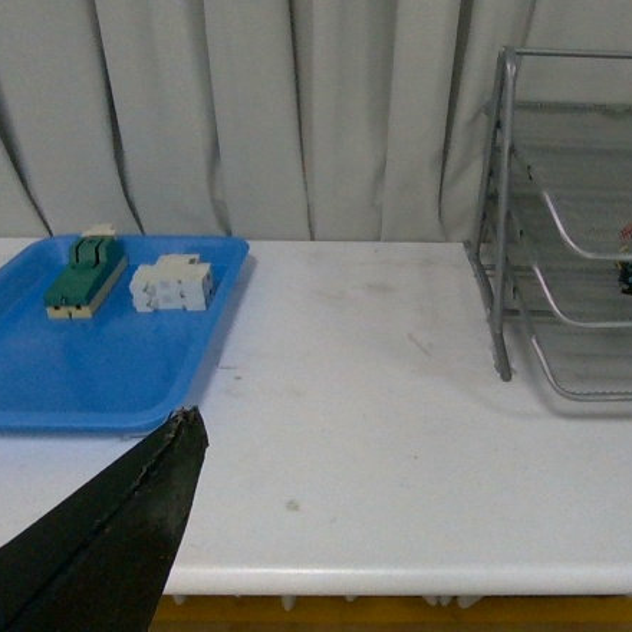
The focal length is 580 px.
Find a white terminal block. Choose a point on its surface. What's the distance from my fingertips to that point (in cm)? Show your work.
Where the fingertips would meet: pixel (426, 416), depth ≈ 10.2 cm
White terminal block: pixel (177, 280), depth ≈ 60.9 cm
Ahead = object depth − fingertip depth = 60.9 − 10.2 = 50.7 cm
Right of the fingertips ≈ -22.0 cm
Down from the fingertips ≈ -3.7 cm
Distance = √(ahead² + right² + down²) = √(50.7² + (-22.0)² + (-3.7)²) = 55.4 cm
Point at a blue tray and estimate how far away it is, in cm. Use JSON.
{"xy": [0, 366], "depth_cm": 54.2}
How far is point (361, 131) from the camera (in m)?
0.68
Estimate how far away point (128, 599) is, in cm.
7.7
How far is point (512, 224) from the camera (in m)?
0.60
